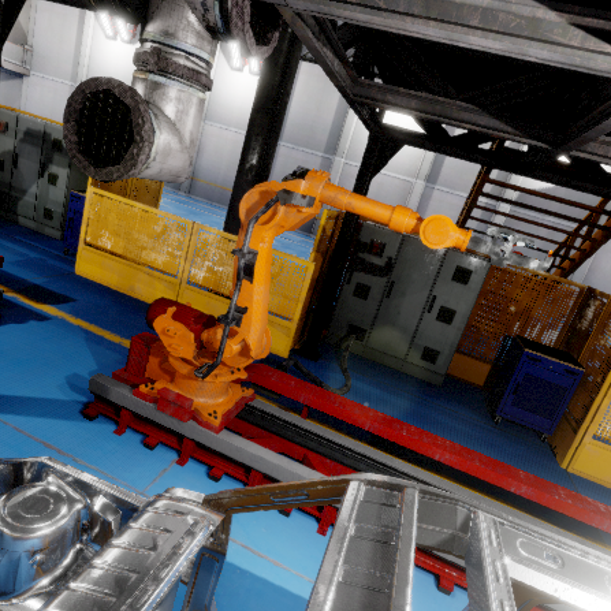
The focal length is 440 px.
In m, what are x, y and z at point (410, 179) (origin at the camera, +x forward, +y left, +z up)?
(21.03, -5.02, 6.01)

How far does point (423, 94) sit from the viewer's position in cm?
409

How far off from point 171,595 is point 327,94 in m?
22.7

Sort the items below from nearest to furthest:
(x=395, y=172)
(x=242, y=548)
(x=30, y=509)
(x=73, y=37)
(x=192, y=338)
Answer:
1. (x=30, y=509)
2. (x=242, y=548)
3. (x=192, y=338)
4. (x=395, y=172)
5. (x=73, y=37)

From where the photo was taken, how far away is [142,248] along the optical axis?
6.97 metres

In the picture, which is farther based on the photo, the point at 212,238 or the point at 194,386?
the point at 212,238

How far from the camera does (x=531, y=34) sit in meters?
2.09

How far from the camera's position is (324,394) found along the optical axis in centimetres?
439

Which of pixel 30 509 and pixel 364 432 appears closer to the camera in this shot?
pixel 30 509

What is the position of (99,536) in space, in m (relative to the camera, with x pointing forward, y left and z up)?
(1.74, 0.83, -0.92)

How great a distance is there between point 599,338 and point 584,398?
89cm

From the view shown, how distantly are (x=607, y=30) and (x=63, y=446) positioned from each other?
14.3 ft

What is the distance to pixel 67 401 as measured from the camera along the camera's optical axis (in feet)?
13.4

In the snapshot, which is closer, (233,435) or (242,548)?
(242,548)

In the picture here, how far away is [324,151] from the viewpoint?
21.9 metres

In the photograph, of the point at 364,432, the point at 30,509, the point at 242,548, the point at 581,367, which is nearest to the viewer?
the point at 30,509

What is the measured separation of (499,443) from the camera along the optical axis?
5.93 metres

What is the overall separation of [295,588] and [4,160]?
9964 mm

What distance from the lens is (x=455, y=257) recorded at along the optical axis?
6888 millimetres

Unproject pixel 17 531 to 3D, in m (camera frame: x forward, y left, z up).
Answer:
(1.56, 1.04, -0.81)

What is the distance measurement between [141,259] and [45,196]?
3570 millimetres

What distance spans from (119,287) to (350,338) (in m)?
3.90

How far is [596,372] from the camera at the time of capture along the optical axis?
584 centimetres
